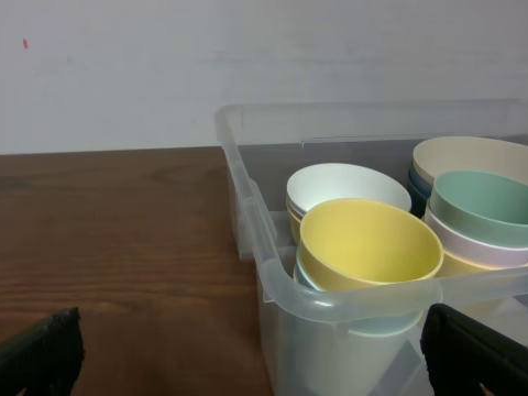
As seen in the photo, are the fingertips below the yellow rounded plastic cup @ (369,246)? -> yes
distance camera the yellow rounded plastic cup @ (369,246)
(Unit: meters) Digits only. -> 0.225
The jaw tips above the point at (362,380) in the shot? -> yes
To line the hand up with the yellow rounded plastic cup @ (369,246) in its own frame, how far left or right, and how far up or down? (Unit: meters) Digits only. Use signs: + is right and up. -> [0.079, -0.054]
